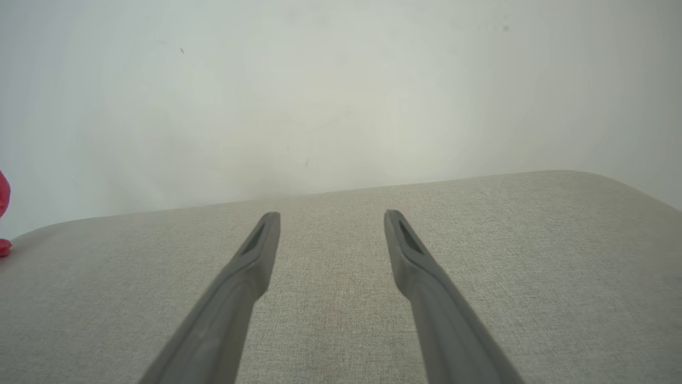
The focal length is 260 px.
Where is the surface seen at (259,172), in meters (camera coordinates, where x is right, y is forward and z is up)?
(-0.187, 0.588, 0.092)

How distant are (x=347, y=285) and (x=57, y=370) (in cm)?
23.6

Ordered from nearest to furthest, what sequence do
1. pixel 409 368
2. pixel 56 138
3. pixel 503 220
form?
pixel 409 368, pixel 503 220, pixel 56 138

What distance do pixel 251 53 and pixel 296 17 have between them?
0.104 metres

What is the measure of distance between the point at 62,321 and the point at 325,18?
54.2 centimetres

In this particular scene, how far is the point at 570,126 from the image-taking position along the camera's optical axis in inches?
19.66

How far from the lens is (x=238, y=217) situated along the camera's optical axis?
1.221 ft

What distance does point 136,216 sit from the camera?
439 millimetres

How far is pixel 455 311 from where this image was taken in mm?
67

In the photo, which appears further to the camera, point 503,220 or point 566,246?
point 503,220

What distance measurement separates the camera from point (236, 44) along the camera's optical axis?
1.557 ft

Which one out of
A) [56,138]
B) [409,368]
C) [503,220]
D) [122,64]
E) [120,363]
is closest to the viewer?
[409,368]

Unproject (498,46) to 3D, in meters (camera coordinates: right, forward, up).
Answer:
(0.272, 0.450, 0.292)

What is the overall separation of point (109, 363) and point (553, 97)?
72.1cm

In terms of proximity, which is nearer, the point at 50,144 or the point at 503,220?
the point at 503,220

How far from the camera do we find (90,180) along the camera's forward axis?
626 millimetres

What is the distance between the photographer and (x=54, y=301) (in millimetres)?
255

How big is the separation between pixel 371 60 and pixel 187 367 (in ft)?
1.737

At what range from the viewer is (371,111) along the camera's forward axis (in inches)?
20.24

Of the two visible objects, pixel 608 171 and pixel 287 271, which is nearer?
pixel 287 271

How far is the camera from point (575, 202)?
0.309m

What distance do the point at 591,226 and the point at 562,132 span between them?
0.348 meters

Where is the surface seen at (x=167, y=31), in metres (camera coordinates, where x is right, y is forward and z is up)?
(-0.326, 0.471, 0.336)
